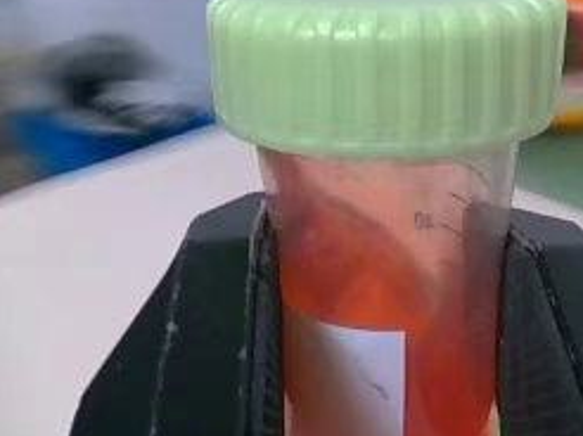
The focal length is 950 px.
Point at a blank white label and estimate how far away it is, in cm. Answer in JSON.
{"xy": [344, 373], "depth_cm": 9.1}
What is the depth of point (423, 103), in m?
0.07
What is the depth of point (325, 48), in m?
0.07
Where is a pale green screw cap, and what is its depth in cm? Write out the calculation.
Pixel: (373, 58)
Opposite edges: (212, 56), (560, 56)
Apparent span = 560 - 212 = 348 px
Actual span ≈ 2.9 cm
Distance from the camera = focal length × actual span / apparent span = 950 × 2.9 / 348 = 7.9 cm
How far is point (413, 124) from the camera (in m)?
0.07
